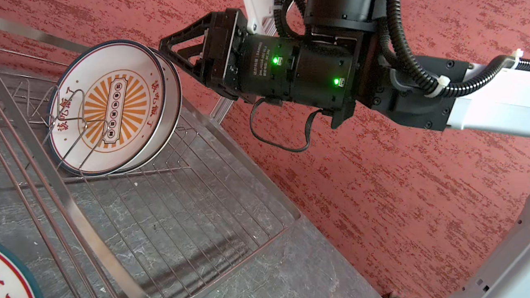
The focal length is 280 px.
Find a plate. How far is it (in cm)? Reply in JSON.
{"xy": [108, 104], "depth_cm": 37.6}
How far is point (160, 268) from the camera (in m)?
0.35
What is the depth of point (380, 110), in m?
0.24
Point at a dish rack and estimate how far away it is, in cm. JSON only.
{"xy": [149, 234], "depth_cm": 37.7}
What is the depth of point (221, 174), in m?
0.65
